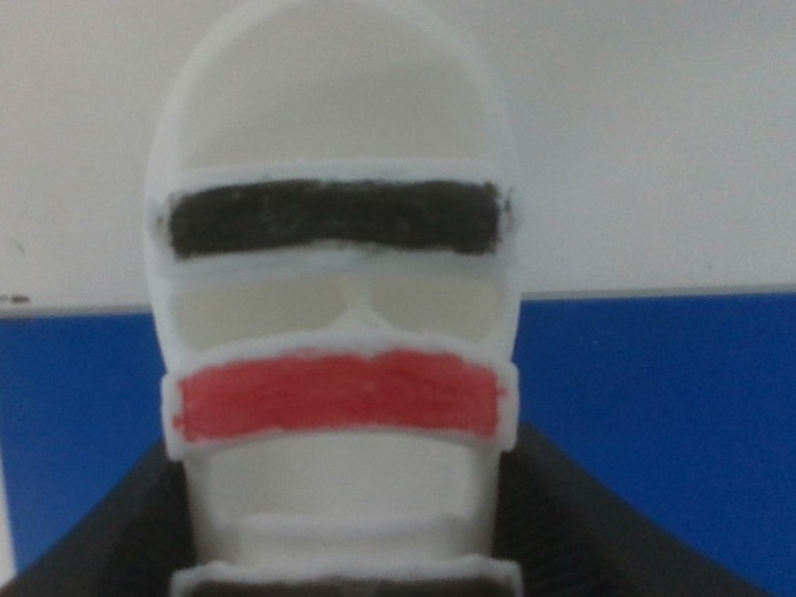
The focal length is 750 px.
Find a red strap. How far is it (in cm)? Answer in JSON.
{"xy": [340, 398], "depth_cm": 8.1}
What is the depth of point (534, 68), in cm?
15.0
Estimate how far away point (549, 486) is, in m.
0.095
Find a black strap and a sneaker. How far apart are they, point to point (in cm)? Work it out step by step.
Black strap: at (335, 216), depth ≈ 8.3 cm
Sneaker: at (330, 315), depth ≈ 8.5 cm
Gap across the image ≈ 1.1 cm
Depth gap = 8.5 − 8.3 = 0.2 cm
Straight-line distance = √(gap across the image² + depth gap²) = √(1.1² + 0.2²) = 1.1 cm
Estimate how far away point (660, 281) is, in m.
0.157
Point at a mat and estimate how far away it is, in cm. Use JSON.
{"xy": [674, 413], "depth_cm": 16.2}
